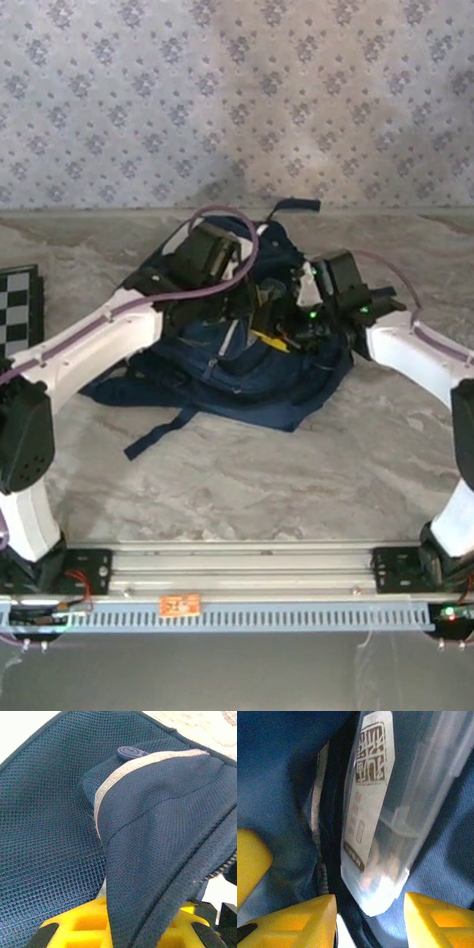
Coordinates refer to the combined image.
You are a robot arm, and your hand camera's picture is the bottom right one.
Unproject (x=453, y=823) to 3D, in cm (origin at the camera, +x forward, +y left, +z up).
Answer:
(8.6, -4.5, 0.3)

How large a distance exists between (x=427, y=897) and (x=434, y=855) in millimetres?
23

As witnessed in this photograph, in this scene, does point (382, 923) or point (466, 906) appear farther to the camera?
point (382, 923)

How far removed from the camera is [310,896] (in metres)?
0.128

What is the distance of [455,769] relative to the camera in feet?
0.248

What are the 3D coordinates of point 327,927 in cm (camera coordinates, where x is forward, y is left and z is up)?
(7.7, 1.1, -3.9)

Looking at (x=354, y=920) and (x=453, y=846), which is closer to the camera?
(x=453, y=846)

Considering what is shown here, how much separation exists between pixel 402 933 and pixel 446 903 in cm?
6.0

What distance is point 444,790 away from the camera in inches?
3.16

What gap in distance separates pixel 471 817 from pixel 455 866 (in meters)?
0.024

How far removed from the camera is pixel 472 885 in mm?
83

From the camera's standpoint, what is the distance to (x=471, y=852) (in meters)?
0.081

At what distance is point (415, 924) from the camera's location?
7.3cm

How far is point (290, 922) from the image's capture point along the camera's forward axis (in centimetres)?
7.4

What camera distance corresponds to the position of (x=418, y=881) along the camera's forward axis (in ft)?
0.339

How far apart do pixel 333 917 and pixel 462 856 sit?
0.065m

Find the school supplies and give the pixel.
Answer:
[407,810]

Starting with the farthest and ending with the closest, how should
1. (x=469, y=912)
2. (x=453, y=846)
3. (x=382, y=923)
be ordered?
1. (x=382, y=923)
2. (x=453, y=846)
3. (x=469, y=912)
